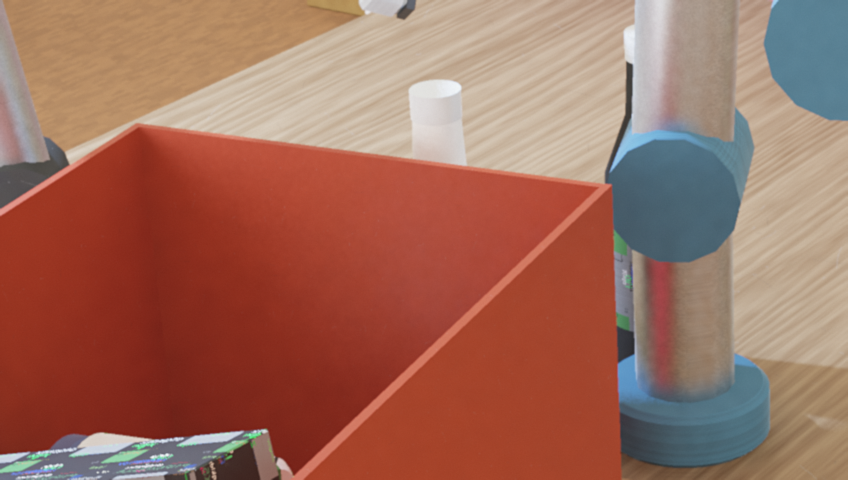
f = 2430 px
Q1. Say how far the surface at (x=274, y=431) is from the surface at (x=794, y=126). Round it. Say it as you would aloud.
A1. two feet

Q2. How far does the surface at (x=7, y=361) sit from the surface at (x=562, y=373)? Round it. Say it as you would aloud.
A2. one foot

Q3. Is the surface at (x=522, y=364) at less than 2.2 feet from the camera? True or false?
A3. false

